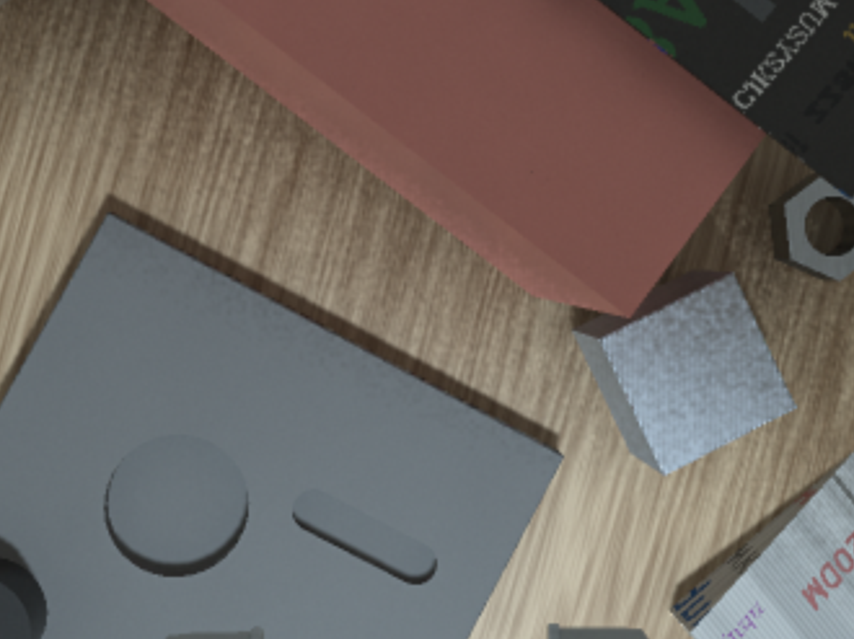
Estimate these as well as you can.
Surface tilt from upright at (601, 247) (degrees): 90 degrees
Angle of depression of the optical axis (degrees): 85 degrees
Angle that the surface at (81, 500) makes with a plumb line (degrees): 90 degrees
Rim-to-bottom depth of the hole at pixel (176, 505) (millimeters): 6 mm
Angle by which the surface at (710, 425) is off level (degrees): 0 degrees
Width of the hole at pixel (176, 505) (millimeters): 36 mm
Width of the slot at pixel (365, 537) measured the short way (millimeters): 11 mm
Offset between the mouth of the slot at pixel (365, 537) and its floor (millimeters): 4 mm
